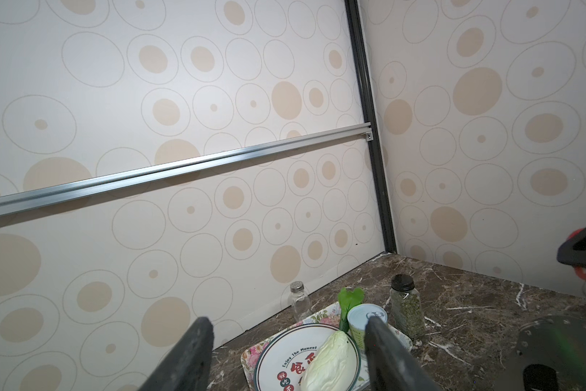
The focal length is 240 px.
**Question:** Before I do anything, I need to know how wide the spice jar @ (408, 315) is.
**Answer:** 5.3 centimetres

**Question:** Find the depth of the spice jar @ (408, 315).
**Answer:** 47.2 centimetres

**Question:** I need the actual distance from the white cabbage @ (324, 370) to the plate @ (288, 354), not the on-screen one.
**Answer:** 12.3 centimetres

